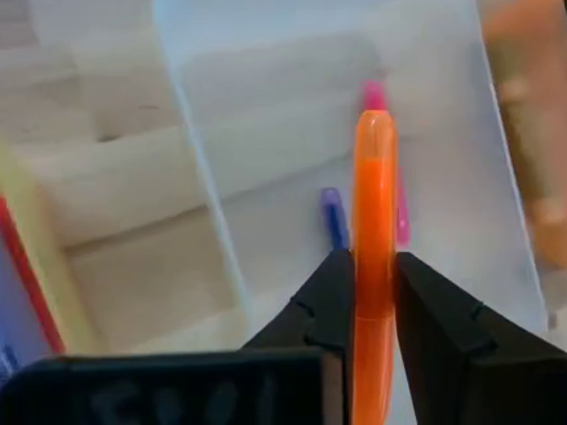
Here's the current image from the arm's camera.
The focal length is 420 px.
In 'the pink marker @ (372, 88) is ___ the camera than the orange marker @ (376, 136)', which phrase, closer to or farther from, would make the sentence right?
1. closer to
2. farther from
2
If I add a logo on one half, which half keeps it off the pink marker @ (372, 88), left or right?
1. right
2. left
2
